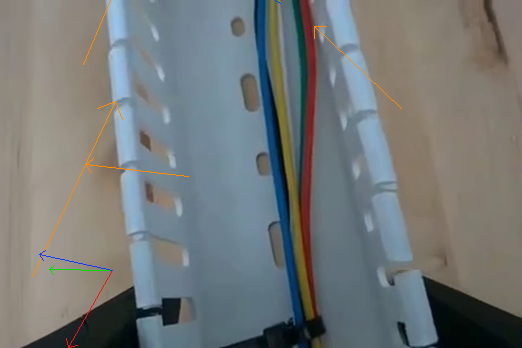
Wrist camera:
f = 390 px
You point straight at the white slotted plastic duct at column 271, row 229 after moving 0.3 inches to the left and 0.5 inches up.
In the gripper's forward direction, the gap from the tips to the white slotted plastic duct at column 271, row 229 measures 0.5 inches.
